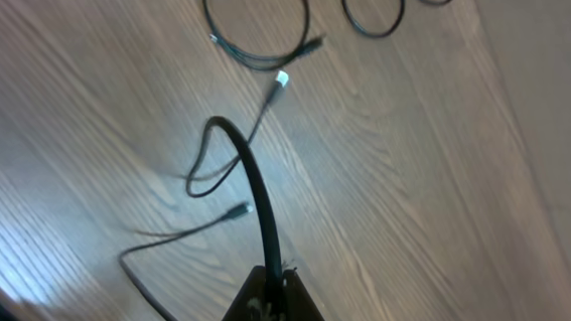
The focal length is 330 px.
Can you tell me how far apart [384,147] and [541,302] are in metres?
0.504

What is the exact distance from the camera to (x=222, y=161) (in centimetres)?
40.3

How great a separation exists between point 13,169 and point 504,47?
2.245ft

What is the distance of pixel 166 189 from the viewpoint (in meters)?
0.382

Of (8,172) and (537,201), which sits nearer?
(8,172)

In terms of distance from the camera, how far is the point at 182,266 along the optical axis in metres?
0.396

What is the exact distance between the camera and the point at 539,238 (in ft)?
2.070

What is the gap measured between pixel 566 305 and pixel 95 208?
896 millimetres

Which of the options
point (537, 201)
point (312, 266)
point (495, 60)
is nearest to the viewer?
point (312, 266)

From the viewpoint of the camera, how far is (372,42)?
46.3 centimetres

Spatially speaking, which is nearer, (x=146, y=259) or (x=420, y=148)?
(x=146, y=259)

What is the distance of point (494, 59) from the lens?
1.794ft

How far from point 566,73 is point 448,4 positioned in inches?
7.64

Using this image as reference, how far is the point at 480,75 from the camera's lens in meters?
0.541

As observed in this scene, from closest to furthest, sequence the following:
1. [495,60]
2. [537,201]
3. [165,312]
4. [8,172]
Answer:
1. [8,172]
2. [165,312]
3. [495,60]
4. [537,201]

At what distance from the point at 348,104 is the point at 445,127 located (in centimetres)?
18.1

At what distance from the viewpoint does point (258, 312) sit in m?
0.067

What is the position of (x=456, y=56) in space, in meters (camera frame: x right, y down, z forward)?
(0.269, -0.163, 0.520)

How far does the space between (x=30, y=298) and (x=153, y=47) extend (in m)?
0.305

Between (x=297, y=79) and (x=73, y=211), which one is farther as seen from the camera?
(x=297, y=79)

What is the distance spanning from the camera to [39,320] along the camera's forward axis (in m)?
0.346

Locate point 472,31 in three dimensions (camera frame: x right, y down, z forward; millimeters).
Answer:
(298, -205, 527)

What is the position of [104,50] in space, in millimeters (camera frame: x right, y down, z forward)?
(-195, -118, 349)
